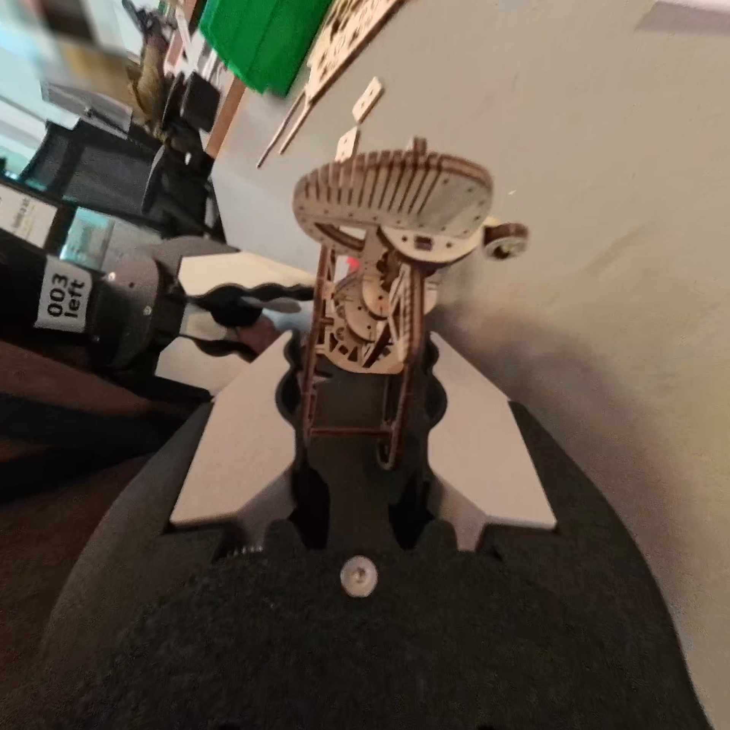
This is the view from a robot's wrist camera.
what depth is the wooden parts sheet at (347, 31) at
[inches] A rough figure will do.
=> 12 inches.
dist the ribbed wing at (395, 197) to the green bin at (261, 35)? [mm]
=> 480 millimeters.
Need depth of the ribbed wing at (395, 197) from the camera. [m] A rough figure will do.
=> 0.08 meters.
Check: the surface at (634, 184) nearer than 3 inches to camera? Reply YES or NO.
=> NO.
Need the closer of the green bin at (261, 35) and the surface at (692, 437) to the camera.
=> The surface at (692, 437).
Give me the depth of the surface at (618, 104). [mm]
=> 123 millimeters.
